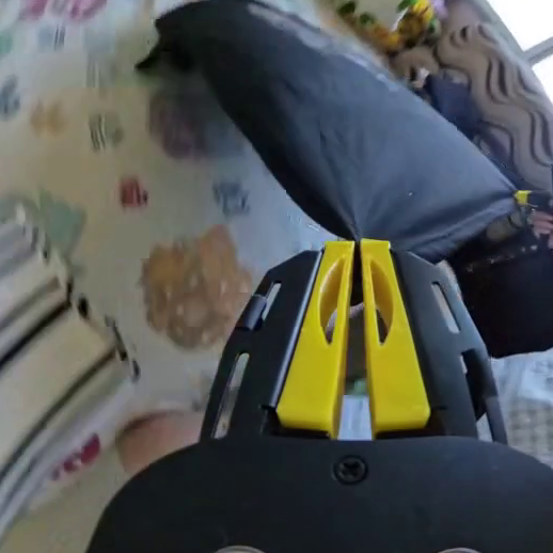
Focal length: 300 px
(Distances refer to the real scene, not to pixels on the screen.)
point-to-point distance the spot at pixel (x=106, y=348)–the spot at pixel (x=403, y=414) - 17.3 inches
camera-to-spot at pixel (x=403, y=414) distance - 2.4 inches
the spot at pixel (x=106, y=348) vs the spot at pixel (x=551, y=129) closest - the spot at pixel (x=106, y=348)
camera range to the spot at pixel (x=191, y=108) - 22.7 inches
